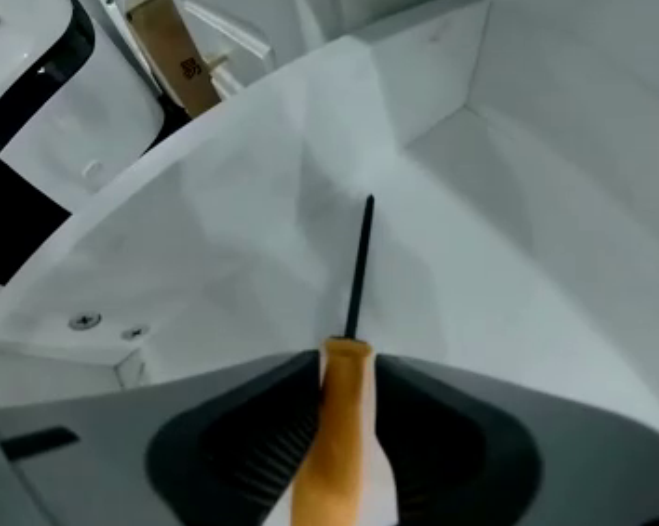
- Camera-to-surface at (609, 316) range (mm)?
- 114 mm
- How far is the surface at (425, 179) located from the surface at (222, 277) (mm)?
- 137 mm
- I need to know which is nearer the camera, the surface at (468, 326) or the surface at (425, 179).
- the surface at (468, 326)
